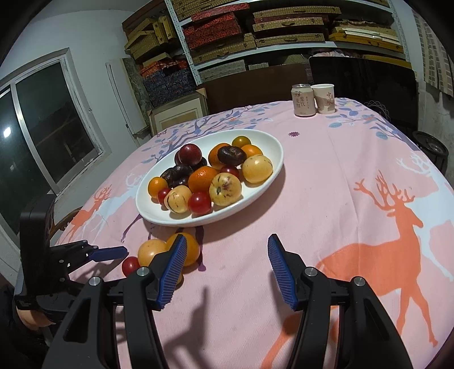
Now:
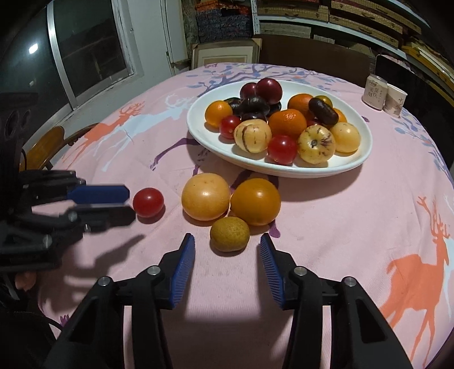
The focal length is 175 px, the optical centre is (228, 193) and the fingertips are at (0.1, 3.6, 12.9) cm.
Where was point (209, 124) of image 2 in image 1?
[153, 198]
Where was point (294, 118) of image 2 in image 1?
[204, 174]
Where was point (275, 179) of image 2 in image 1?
[199, 228]
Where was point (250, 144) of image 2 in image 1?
[175, 208]
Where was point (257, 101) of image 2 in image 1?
[179, 169]
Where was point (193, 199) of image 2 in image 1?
[144, 261]
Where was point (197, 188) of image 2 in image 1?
[145, 252]
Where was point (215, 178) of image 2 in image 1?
[155, 241]
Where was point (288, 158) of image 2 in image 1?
[205, 209]
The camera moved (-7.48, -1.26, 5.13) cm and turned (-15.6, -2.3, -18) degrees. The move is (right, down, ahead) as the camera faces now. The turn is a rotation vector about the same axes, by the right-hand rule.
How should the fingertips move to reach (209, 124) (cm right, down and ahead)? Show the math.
Match in image 1: (153, 198)
Lens distortion: too large to triangulate
Depth: about 22.5 cm
Right of the camera: about -2.6 cm
Down from the camera: about -9.4 cm
From the fingertips = (right, down, depth) - fingertips = (-2.6, -9.4, 22.5) - (0.1, 3.6, 12.9) = (-2.7, -13.0, 9.6) cm
Between the fingers? no
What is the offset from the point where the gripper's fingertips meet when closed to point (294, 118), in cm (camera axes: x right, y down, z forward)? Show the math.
Match in image 1: (204, 174)
Lens distortion: too large to triangulate
Depth: about 16.4 cm
Right of the camera: about 7.1 cm
Down from the camera: about -8.0 cm
From the fingertips = (right, down, depth) - fingertips = (7.1, -8.0, 16.4) - (0.1, 3.6, 12.9) = (7.0, -11.6, 3.5) cm
Between the fingers? no
